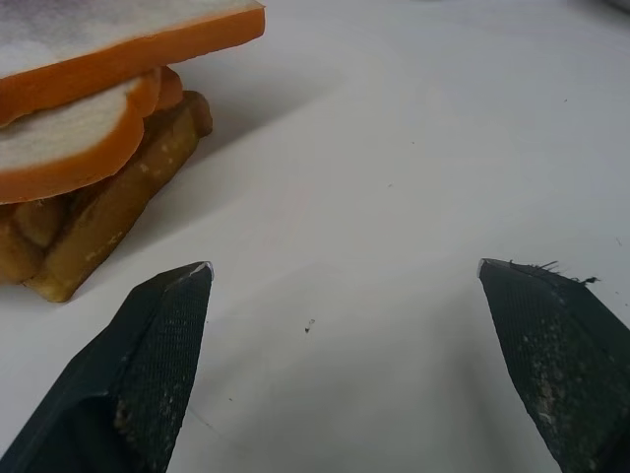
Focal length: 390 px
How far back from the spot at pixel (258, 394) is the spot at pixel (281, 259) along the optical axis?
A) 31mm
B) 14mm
A)
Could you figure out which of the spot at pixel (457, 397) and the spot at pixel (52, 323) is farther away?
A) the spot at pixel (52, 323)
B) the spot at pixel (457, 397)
A)
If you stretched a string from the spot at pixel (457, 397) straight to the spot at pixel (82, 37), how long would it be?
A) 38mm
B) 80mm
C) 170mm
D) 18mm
C)
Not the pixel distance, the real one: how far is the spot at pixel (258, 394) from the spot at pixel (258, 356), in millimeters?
12mm
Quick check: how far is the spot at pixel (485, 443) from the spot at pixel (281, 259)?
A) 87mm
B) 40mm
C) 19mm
A)
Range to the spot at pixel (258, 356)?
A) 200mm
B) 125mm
B)
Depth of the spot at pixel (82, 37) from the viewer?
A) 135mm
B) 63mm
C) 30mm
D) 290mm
A)
